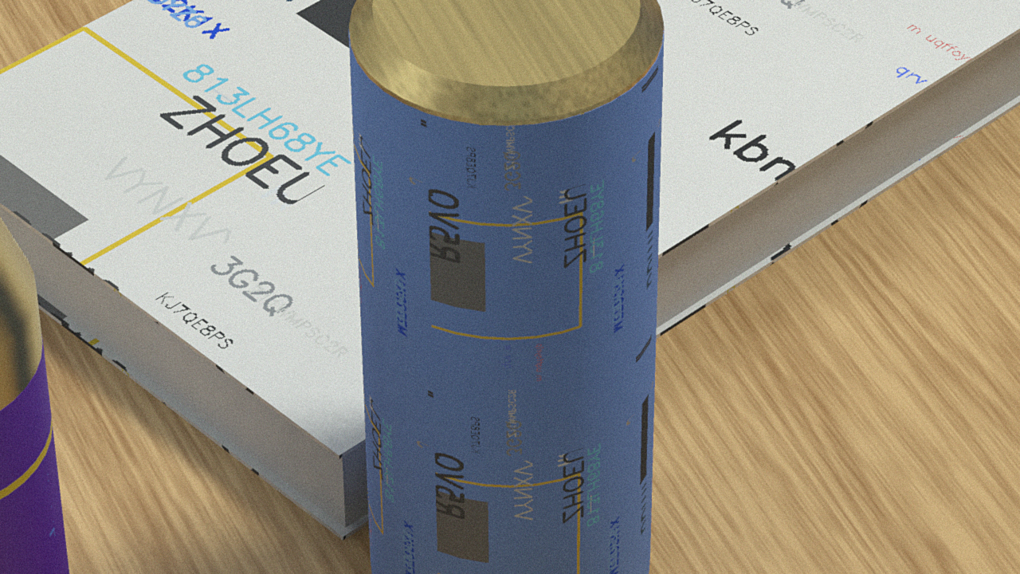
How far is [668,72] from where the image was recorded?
79.5cm

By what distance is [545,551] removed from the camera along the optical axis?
0.67 m

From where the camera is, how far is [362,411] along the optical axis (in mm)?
713

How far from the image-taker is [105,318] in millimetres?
755

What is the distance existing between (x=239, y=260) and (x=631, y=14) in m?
0.15

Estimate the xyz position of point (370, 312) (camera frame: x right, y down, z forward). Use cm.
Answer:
(-2.4, 0.4, 65.4)

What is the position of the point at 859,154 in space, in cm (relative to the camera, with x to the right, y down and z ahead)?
(7.4, -2.8, 78.8)

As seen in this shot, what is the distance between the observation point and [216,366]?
72.5 centimetres

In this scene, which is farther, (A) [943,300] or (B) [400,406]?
(A) [943,300]

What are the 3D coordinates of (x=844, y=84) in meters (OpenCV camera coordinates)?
(0.071, -0.043, 0.791)

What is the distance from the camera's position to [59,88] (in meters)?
0.79

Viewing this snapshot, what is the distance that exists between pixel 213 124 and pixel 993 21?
6.73 inches

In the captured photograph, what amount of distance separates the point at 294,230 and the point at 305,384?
47 millimetres

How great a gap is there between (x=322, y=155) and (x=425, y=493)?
0.13 meters

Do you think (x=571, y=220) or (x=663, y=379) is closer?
(x=571, y=220)

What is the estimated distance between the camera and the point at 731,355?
759mm

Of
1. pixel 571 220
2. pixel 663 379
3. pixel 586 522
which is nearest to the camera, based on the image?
pixel 571 220

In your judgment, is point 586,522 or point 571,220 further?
point 586,522

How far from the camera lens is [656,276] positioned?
25.84 inches

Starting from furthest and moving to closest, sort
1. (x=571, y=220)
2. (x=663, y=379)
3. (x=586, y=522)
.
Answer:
(x=663, y=379) > (x=586, y=522) > (x=571, y=220)

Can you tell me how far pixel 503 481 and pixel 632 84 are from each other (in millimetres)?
84

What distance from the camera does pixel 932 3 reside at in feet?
2.67
